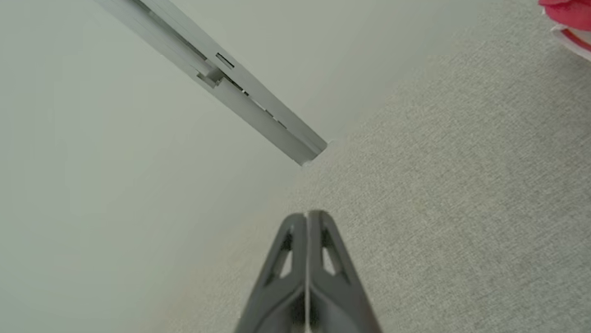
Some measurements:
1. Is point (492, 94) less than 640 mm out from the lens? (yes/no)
Yes.
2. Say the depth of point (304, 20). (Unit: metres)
0.683 m.
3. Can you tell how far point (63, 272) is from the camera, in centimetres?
95.5 cm.
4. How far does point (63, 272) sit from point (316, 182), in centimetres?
82.8 cm.
